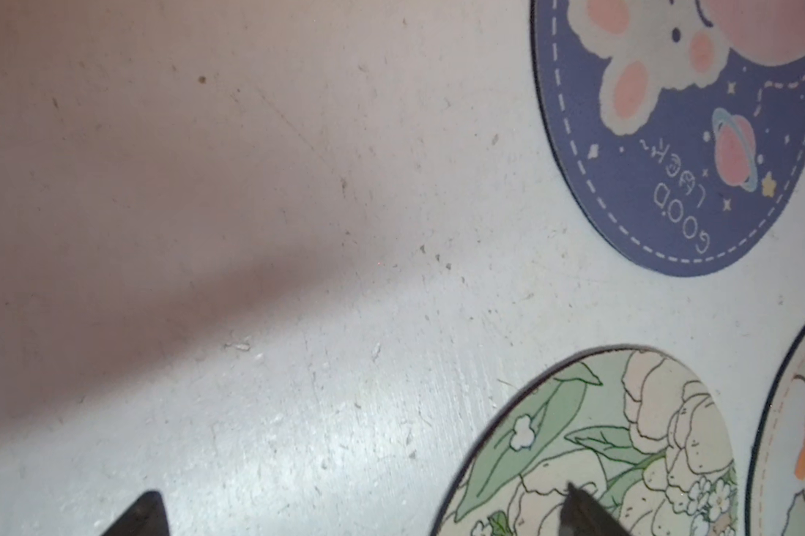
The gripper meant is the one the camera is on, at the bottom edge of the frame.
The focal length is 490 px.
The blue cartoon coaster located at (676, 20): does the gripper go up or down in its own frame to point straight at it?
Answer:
up
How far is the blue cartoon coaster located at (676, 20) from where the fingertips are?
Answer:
20.5 cm
